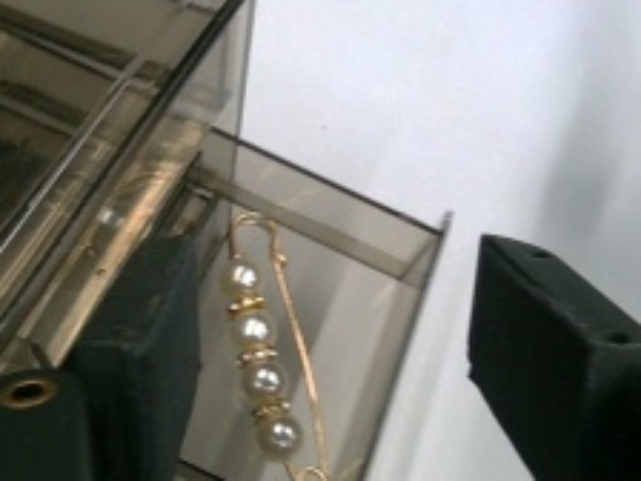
| distance from camera to the pulled-out drawer at (364, 330) | 21 centimetres. |
| distance from camera to the spot at pixel (628, 87) | 29 centimetres. |
| distance from camera to the spot at pixel (370, 293) | 22 centimetres. |
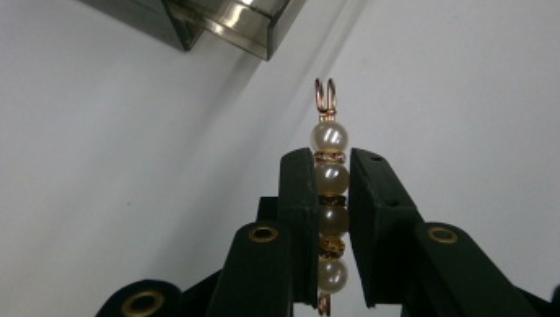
| distance from camera to the pearl pin at (331, 197) | 10 centimetres. |
| distance from camera to the spot at pixel (113, 41) | 23 centimetres. |
| distance from camera to the spot at pixel (557, 212) | 20 centimetres. |
